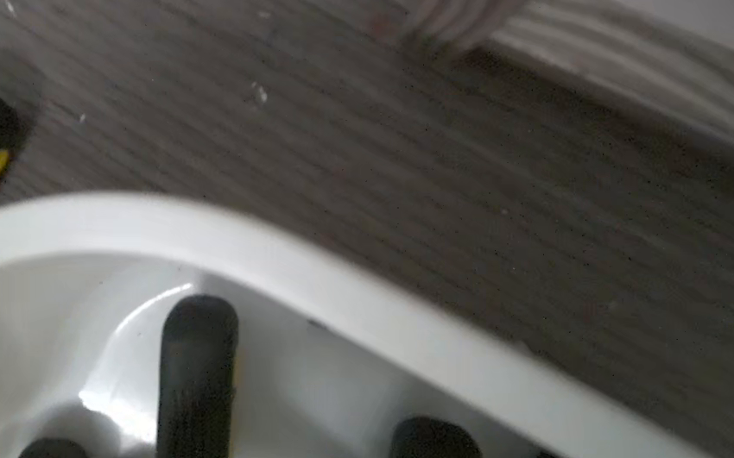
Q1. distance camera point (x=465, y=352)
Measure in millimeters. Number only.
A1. 57

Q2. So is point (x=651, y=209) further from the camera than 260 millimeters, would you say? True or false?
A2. false

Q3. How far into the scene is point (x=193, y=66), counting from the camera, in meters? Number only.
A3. 0.116

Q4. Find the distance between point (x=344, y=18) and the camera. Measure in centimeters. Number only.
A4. 11.6

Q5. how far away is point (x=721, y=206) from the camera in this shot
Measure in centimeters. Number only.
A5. 12.1

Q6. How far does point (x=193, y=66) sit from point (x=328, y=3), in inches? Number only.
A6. 1.2

